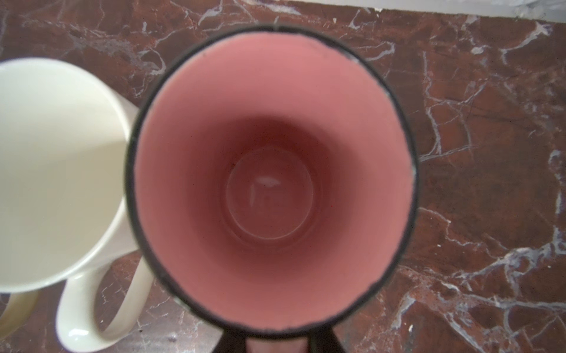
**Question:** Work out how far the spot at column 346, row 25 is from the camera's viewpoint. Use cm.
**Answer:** Roughly 19.6 centimetres

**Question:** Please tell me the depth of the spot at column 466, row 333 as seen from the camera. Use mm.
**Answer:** Roughly 168 millimetres

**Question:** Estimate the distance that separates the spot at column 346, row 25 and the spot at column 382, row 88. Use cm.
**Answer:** Roughly 18.2 centimetres

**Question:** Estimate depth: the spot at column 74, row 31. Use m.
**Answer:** Roughly 0.190 metres

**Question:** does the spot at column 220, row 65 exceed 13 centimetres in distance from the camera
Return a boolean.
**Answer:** False

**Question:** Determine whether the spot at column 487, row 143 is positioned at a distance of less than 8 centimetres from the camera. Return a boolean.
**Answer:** False

